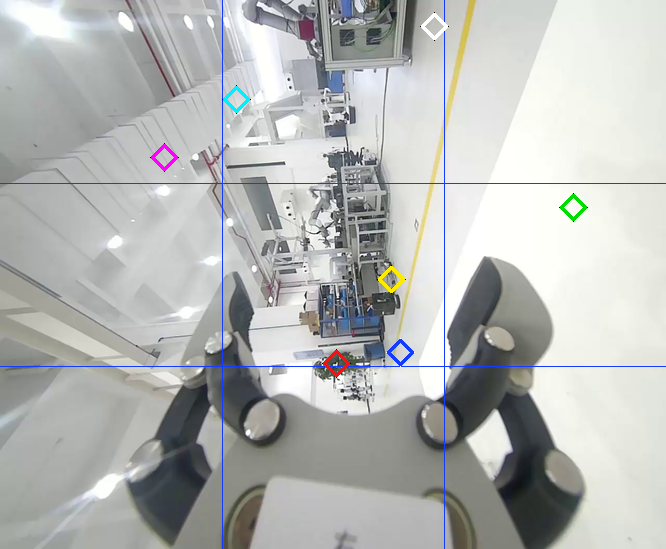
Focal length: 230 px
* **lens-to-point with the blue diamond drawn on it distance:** 14 ft
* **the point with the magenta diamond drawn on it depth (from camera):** 13 ft
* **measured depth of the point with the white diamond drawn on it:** 6 ft
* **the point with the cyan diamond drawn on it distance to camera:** 18 ft
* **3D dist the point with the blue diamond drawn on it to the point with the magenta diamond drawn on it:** 17 ft
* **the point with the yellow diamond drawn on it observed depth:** 14 ft
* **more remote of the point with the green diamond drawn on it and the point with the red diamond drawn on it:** the point with the red diamond drawn on it
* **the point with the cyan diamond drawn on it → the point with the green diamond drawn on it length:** 23 ft
